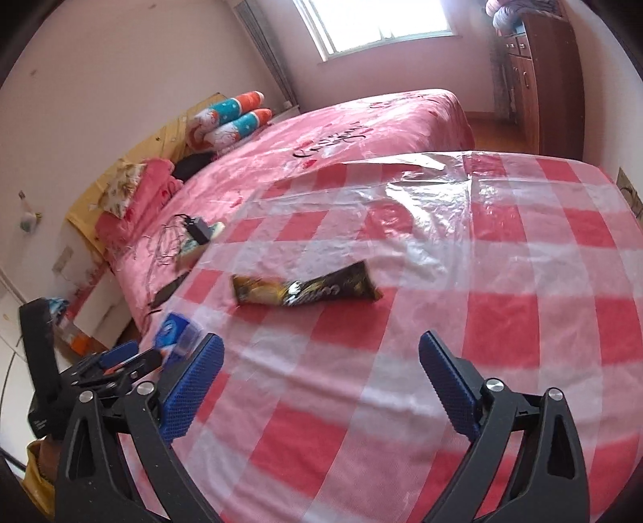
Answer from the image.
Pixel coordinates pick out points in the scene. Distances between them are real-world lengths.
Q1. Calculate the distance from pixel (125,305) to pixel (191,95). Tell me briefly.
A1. The distance from pixel (125,305) to pixel (191,95) is 2.033 m.

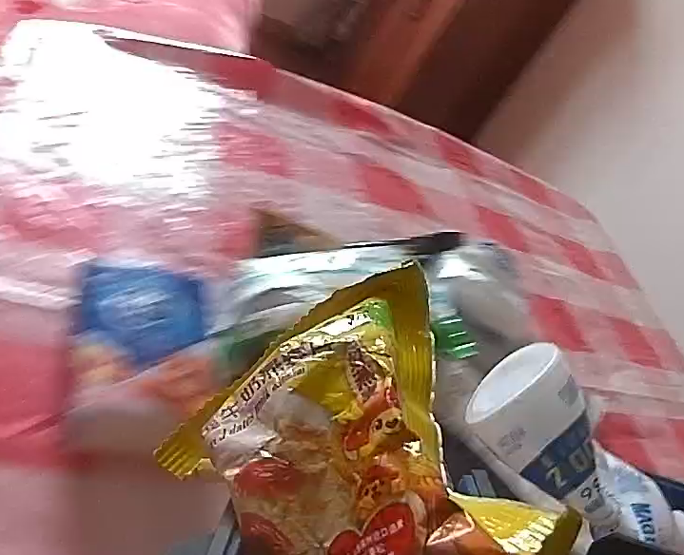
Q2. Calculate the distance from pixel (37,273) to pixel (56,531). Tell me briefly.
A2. The distance from pixel (37,273) to pixel (56,531) is 0.114 m.

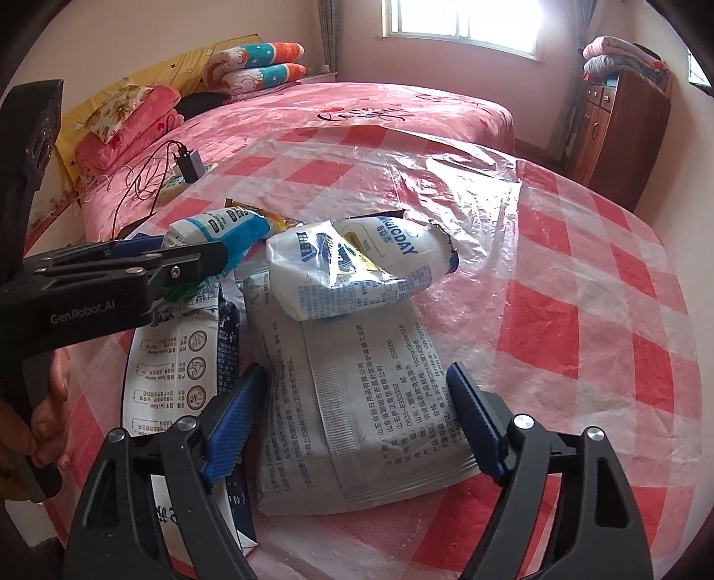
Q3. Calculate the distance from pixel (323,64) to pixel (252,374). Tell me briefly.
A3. The distance from pixel (323,64) to pixel (252,374) is 3.119 m.

